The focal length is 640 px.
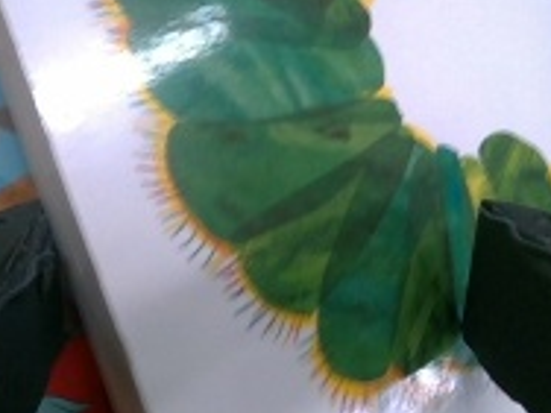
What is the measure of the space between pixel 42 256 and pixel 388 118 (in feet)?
0.20

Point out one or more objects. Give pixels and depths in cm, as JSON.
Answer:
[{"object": "glossy cover", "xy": [285, 177], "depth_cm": 9.7}]

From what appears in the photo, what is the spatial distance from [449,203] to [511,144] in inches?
0.81

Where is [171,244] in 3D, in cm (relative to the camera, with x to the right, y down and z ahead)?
(-1.3, 0.5, 7.6)

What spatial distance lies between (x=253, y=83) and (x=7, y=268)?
47 millimetres

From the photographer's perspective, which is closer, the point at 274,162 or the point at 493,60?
the point at 274,162

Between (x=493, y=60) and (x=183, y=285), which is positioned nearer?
(x=183, y=285)

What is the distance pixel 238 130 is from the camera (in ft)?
0.31

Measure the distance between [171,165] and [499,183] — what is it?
63 millimetres

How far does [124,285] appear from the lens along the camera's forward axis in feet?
0.24

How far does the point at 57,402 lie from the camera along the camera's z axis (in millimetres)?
104

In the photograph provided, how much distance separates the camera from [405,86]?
0.11 metres

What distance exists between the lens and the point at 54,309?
79 mm

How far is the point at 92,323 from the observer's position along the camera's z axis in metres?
0.08

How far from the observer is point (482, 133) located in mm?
120

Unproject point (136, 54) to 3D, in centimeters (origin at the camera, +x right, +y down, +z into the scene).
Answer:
(-2.0, -2.2, 8.9)

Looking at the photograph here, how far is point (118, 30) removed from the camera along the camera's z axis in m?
0.09
